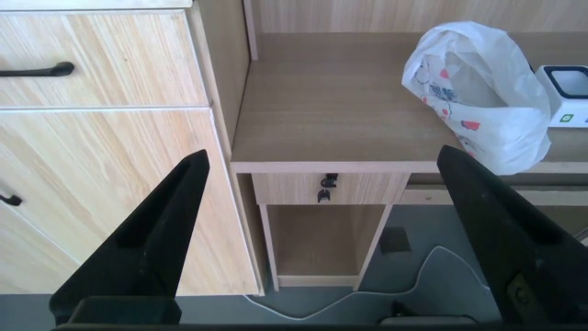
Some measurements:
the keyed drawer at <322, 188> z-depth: 57.2 cm
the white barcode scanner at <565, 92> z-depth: 54.1 cm
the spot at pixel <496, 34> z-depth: 61.8 cm
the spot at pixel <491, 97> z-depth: 60.6 cm
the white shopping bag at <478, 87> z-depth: 63.3 cm
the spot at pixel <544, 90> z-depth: 53.7 cm
